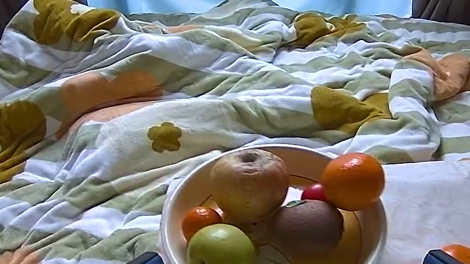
[request] If a vertical line swept across the image from right to left, which would it hit last: the small mandarin at (x=200, y=221) or the kiwi?
(A) the kiwi
(B) the small mandarin
[reply] (B)
[request] Suppose the green apple at (x=220, y=255) gets towed away from the kiwi. Which side of the green apple at (x=220, y=255) is at the back, left or right?
(A) right
(B) left
[reply] (A)
[request] If the cream bowl at (x=369, y=246) is the target, which direction of camera turn would worsen the aim, right or left?
(A) left
(B) right
[reply] (A)
